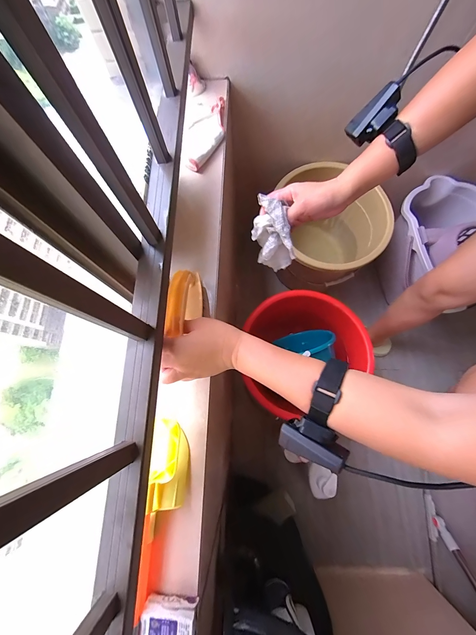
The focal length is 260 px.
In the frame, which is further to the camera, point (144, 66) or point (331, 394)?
point (144, 66)

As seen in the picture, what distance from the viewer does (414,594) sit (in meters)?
0.77

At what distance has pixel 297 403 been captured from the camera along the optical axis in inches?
11.15

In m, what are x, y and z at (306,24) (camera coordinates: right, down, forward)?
(0.150, -0.643, 0.560)

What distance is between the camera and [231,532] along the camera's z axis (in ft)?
2.03

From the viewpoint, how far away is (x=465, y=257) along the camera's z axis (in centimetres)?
50.1

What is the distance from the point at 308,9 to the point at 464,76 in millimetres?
456

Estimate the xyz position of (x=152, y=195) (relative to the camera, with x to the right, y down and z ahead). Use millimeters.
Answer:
(-118, -168, 352)

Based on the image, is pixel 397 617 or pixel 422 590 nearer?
pixel 397 617

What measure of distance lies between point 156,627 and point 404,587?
90.4 centimetres

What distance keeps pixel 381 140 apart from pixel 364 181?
0.169 ft

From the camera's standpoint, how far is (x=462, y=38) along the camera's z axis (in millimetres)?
517

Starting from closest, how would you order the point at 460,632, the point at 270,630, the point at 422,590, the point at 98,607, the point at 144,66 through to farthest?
the point at 98,607 → the point at 270,630 → the point at 144,66 → the point at 460,632 → the point at 422,590

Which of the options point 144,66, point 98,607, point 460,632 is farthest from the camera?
point 460,632

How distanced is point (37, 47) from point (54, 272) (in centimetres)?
12.9

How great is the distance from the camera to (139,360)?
0.30m

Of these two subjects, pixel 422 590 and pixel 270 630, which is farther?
pixel 422 590

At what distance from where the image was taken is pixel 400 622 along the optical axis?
2.217ft

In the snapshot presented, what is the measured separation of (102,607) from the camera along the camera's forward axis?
0.22 metres

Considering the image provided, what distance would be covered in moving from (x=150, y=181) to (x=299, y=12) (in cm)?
55.9

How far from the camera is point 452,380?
873mm

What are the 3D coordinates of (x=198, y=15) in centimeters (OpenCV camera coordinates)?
(-7.9, -61.0, 51.4)

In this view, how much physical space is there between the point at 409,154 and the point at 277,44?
1.598 feet
